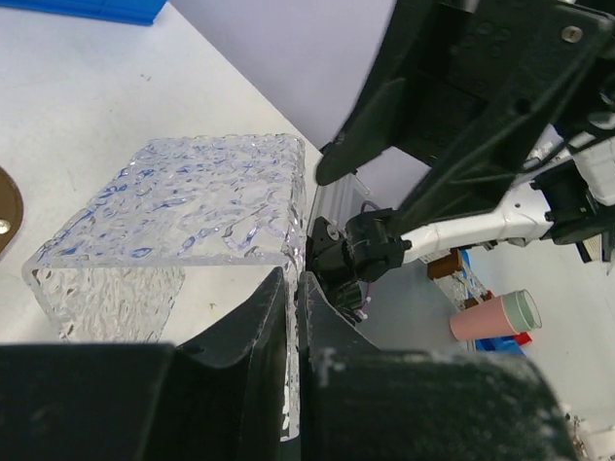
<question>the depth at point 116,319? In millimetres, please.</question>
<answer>165 millimetres</answer>
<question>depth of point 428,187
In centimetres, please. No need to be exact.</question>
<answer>18 centimetres</answer>
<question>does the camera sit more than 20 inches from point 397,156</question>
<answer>yes</answer>
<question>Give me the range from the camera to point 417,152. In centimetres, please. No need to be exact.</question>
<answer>24 centimetres</answer>
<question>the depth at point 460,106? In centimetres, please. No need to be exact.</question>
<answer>21 centimetres</answer>
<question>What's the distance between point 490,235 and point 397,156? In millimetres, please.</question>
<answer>341 millimetres</answer>
